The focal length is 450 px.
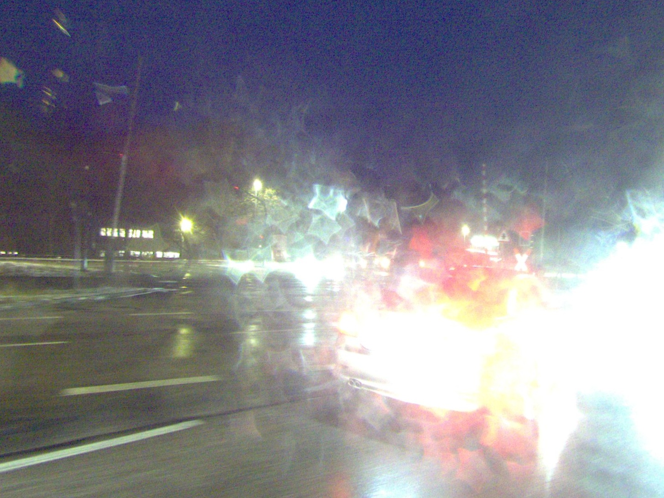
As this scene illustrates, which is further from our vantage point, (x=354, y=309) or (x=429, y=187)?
(x=429, y=187)

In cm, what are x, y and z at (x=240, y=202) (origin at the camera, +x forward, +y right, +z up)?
(5118, -1034, 504)

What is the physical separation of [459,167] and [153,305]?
14845 mm

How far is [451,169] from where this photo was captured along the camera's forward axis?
21.3 m

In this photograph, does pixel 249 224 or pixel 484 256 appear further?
pixel 249 224

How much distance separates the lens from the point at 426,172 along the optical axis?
69.1 m

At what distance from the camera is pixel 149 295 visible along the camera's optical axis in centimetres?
1484

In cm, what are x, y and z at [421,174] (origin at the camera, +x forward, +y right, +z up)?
(6896, 1358, 1083)

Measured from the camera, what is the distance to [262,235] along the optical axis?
4284cm

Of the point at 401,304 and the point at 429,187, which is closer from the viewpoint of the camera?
the point at 401,304

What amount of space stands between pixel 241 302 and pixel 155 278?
9.11 meters

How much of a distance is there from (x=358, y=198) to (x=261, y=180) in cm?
1801

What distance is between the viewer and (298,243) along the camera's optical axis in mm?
62729

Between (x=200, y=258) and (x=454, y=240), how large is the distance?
25.2 meters

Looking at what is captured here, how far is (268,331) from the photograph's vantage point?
9.14 metres

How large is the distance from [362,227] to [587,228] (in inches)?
1057

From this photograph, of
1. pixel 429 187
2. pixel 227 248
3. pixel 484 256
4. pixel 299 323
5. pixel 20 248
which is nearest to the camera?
pixel 299 323

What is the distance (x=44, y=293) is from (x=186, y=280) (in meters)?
8.31

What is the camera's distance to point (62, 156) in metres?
42.1

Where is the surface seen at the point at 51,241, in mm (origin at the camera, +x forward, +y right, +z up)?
(43525, -27295, 748)

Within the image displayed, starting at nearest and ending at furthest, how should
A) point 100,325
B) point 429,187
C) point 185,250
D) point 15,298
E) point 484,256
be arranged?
point 100,325, point 15,298, point 484,256, point 185,250, point 429,187

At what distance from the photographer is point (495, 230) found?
20.1 m

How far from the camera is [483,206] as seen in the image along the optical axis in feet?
68.7
